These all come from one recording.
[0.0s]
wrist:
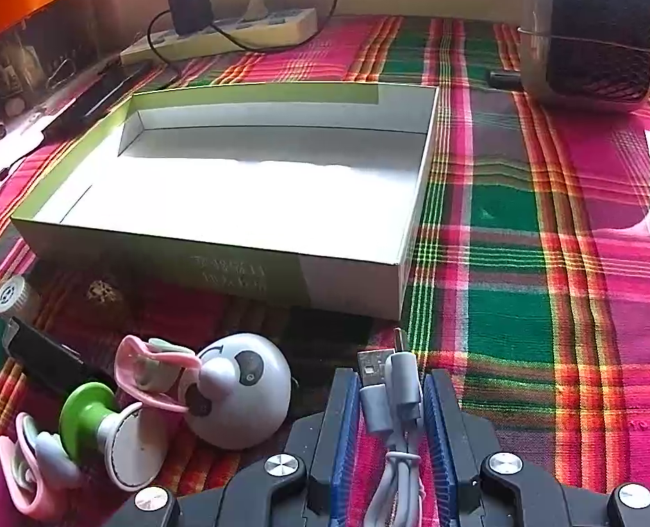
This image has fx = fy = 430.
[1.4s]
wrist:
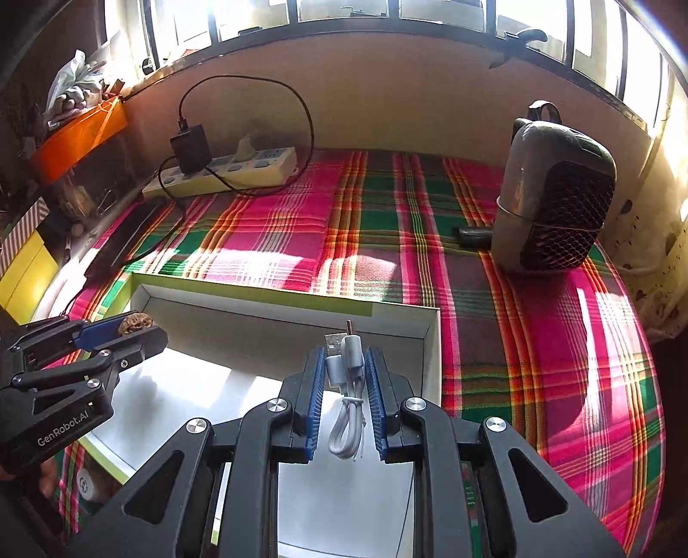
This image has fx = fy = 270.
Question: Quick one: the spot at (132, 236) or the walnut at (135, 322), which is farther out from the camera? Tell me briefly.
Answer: It would be the spot at (132, 236).

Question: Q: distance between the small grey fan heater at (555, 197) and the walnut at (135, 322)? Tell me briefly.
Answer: 11.5 inches or so.

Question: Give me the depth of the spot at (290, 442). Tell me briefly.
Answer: Maybe 2.5 inches.

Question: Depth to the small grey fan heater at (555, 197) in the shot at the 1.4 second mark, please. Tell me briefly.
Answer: Looks like 5.2 inches.

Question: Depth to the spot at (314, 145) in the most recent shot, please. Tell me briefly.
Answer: 15.0 inches.

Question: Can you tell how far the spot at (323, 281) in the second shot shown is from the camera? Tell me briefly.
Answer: Estimated at 8.1 inches.

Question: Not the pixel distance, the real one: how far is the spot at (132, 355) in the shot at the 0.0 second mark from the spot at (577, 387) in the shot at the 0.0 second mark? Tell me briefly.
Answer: roughly 6.9 inches

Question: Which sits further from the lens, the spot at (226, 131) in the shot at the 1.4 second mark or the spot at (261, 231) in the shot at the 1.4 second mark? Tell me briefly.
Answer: It's the spot at (226, 131) in the shot at the 1.4 second mark.

